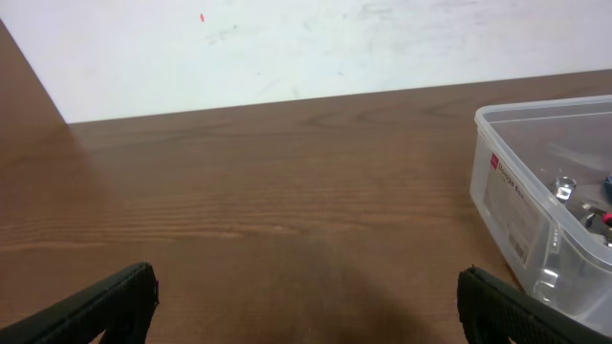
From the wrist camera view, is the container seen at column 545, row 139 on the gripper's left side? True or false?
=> false
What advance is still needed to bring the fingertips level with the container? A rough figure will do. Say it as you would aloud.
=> twenty-two centimetres
